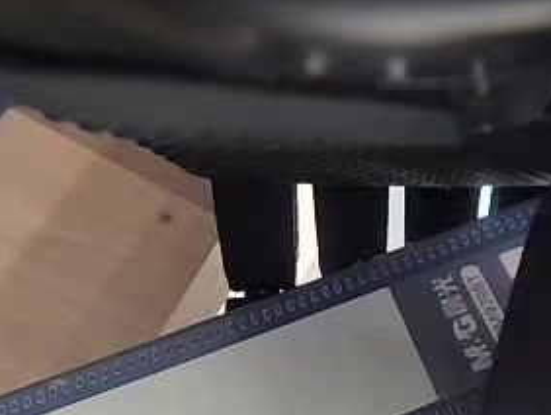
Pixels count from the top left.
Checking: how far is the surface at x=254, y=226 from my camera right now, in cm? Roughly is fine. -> approximately 13 centimetres
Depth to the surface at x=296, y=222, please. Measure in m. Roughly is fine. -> approximately 0.13 metres
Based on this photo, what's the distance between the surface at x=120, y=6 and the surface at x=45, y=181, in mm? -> approximately 681 millimetres
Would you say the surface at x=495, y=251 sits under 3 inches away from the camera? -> nope
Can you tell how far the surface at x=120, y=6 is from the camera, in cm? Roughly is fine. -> approximately 5 centimetres
